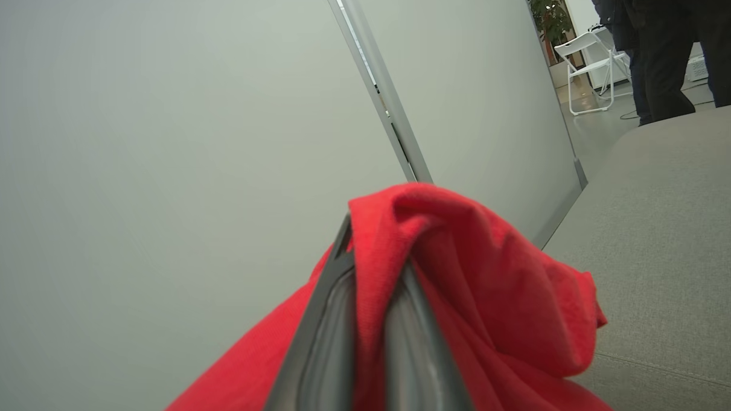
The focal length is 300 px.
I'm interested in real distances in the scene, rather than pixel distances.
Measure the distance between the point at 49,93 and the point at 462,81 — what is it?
922mm

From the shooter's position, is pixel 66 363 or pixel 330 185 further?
pixel 330 185

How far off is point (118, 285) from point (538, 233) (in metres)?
1.219

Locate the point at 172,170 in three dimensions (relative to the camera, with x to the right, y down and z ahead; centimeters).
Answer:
(-29.7, -5.4, 43.9)

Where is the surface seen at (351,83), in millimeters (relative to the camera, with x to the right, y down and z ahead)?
(-32, -280, 662)

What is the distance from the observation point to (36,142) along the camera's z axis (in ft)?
1.124

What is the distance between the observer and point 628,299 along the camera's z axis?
1.412 ft

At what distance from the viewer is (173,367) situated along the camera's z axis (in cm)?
43.4

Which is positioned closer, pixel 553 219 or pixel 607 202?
pixel 607 202

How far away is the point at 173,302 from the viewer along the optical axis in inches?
17.21

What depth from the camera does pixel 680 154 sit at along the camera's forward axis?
2.329 ft

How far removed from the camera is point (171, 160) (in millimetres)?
438

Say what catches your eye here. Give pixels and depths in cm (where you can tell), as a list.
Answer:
- red cloth (473, 281)
- white folding chair (588, 57): 326.4 cm

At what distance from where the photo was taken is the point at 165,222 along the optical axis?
0.433 metres

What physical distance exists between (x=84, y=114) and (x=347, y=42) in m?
0.513

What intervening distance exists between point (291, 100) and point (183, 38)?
7.87 inches

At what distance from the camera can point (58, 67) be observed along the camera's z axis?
1.168 ft

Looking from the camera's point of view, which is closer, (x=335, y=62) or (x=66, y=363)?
(x=66, y=363)
